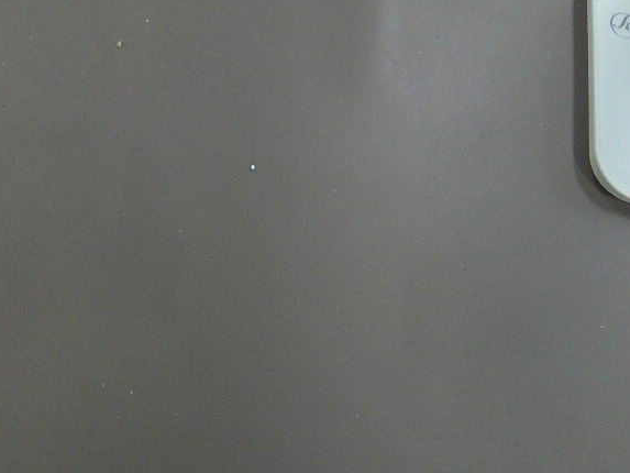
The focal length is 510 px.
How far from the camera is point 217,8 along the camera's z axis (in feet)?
1.142

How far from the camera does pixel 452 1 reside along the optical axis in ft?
1.322

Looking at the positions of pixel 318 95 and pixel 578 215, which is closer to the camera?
pixel 318 95

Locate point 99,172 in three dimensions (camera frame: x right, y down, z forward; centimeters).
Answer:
(-12.6, -3.8, 29.9)

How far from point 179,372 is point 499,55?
33.0cm

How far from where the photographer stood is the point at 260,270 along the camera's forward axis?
0.307 metres

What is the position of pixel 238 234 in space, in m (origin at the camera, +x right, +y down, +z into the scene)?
(-0.047, -0.001, 0.310)

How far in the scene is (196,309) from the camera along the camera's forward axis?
29.1 centimetres

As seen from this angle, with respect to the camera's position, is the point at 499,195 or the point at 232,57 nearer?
the point at 232,57

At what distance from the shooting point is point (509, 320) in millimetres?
342

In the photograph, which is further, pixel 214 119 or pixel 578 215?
pixel 578 215

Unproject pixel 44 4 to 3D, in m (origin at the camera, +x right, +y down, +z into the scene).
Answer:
(-0.169, -0.145, 0.318)

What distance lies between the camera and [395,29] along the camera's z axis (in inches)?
15.03

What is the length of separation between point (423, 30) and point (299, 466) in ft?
1.037

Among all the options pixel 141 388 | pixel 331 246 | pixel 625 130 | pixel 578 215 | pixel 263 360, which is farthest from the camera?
pixel 625 130

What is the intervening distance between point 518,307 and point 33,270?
0.983 feet

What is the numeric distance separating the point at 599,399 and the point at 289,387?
0.213 metres

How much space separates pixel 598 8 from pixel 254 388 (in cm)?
42.5

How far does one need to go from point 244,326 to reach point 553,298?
0.704 ft

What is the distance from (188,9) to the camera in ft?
1.123

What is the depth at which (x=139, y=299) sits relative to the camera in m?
0.285

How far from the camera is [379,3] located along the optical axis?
1.261ft

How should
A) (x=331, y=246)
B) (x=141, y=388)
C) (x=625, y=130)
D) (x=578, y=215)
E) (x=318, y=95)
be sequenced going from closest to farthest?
(x=141, y=388)
(x=331, y=246)
(x=318, y=95)
(x=578, y=215)
(x=625, y=130)
